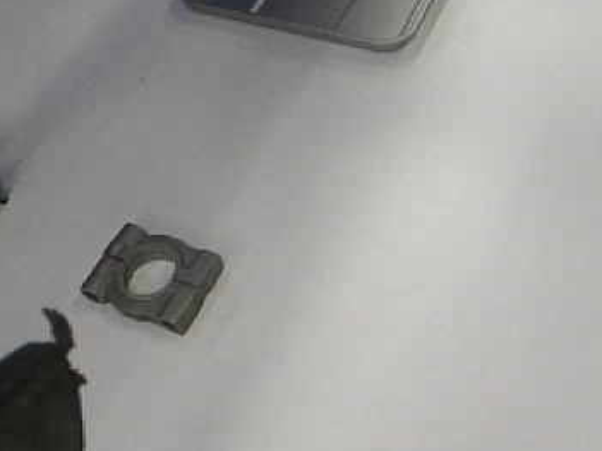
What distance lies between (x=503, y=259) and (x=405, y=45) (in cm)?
14.5

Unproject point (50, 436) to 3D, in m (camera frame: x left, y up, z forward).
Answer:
(0.028, -0.024, 0.099)

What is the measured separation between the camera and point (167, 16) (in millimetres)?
493

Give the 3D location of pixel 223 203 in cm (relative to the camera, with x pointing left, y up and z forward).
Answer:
(3.7, 1.1, 40.5)

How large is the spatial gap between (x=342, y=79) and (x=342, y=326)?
0.147 m

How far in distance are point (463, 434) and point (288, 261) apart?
110 mm

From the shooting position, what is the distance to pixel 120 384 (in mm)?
356

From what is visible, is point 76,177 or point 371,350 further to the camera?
point 76,177

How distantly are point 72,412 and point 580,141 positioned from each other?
1.102 ft

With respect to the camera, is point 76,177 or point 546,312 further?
point 76,177

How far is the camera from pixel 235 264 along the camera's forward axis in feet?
1.255

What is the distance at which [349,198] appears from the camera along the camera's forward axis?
1.295ft

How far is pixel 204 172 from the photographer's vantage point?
0.418 m

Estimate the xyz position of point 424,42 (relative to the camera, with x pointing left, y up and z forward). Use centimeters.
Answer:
(-6.7, 9.9, 44.9)

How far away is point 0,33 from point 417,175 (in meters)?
0.270

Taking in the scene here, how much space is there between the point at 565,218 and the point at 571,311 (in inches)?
1.86

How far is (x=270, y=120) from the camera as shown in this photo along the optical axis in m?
0.432

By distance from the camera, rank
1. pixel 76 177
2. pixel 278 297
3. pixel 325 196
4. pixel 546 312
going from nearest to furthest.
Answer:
pixel 546 312 < pixel 278 297 < pixel 325 196 < pixel 76 177

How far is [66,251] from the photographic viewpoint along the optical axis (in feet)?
1.318

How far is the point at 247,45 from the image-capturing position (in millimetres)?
468

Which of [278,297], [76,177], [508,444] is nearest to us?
[508,444]

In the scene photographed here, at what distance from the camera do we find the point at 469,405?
0.327m

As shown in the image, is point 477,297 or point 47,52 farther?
point 47,52
